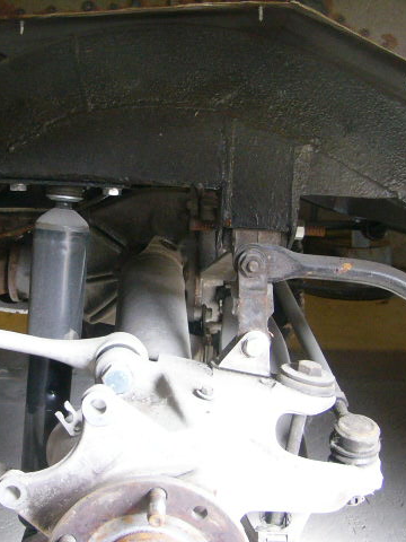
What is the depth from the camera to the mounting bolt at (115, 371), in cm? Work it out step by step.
Edge pixels: (116, 348), (116, 393)
Physical size parallel to the image plane ≈ 3.7 cm
Size in pixels = 393 − 348 = 45 px
Focal length ≈ 730 px
Depth = focal length × physical size ÷ size in pixels = 730 × 3.7 ÷ 45 = 60.0 cm
